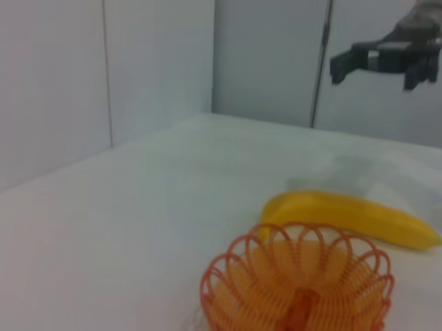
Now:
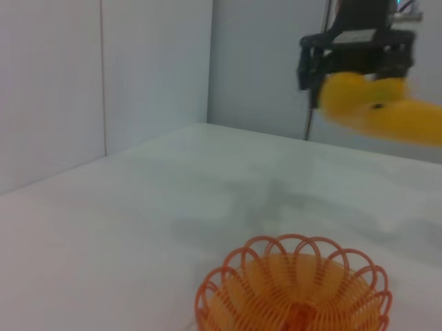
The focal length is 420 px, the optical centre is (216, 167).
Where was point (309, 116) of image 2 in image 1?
[314, 101]
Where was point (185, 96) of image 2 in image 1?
[190, 86]
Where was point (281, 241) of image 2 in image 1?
[285, 228]
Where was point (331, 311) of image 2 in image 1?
[335, 295]
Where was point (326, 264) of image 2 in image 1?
[329, 249]
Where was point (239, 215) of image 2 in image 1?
[244, 203]
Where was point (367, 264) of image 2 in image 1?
[370, 249]
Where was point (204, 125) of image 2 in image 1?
[210, 115]
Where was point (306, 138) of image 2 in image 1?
[311, 124]
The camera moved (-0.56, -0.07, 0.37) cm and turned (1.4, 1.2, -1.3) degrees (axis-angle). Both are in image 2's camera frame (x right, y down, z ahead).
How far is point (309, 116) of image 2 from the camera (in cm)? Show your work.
In image 1: (314, 101)
Lens distortion: small
Corrected for the turn = (314, 101) rotated by (-1.4, -1.2, 1.3) degrees = (306, 114)
Disparity in x = 306 - 309 = -3 px, too small to triangulate
Depth by eye ≈ 91.3 cm
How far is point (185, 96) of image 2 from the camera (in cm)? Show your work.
In image 1: (190, 86)
Lens distortion: small
Corrected for the turn = (190, 86) rotated by (-1.4, -1.2, 1.3) degrees = (183, 96)
Disparity in x = 183 - 185 = -2 px, too small to triangulate
Depth by eye ≈ 89.5 cm
